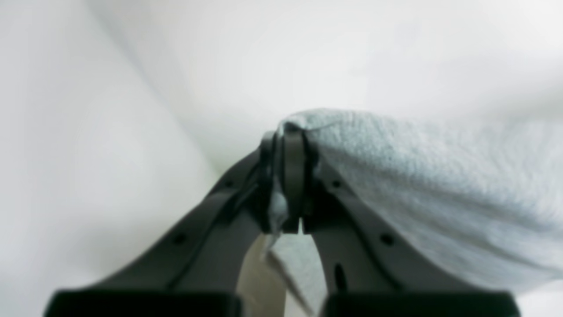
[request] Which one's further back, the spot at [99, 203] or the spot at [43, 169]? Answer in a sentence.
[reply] The farther one is the spot at [99, 203].
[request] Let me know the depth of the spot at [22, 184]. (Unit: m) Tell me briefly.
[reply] Roughly 0.243 metres.
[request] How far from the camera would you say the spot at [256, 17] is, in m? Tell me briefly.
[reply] 0.299 metres from the camera.
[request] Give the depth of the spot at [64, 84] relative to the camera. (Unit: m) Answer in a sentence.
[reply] It's roughly 0.276 metres from the lens.
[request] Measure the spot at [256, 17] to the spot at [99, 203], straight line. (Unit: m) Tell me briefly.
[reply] Estimated: 0.308 metres.
